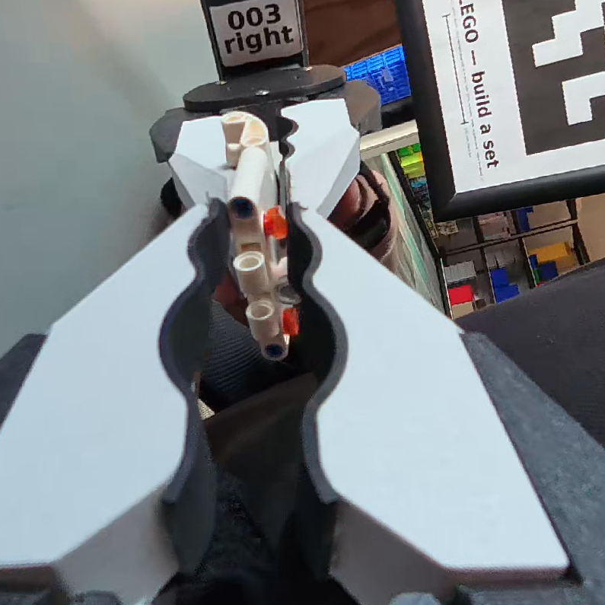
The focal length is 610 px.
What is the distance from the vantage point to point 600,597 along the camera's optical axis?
0.212 feet

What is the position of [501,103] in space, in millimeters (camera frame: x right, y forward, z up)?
(180, 567, 184)

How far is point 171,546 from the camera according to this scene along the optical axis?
7.0 centimetres

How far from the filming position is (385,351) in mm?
94

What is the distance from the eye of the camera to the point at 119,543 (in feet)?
0.217

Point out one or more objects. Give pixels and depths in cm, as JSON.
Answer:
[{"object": "white Lego beam assembly", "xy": [253, 263], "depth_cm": 14.9}]

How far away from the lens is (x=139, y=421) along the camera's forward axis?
8.0 centimetres

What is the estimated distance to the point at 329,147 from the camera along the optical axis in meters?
0.191

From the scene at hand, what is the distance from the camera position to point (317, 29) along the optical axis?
2.332 feet

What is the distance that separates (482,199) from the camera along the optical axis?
0.590m
